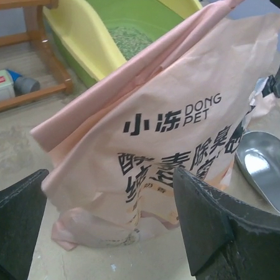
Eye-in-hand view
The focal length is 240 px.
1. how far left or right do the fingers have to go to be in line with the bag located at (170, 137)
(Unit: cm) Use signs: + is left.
-3.6
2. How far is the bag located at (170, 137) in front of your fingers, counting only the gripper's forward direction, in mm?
14
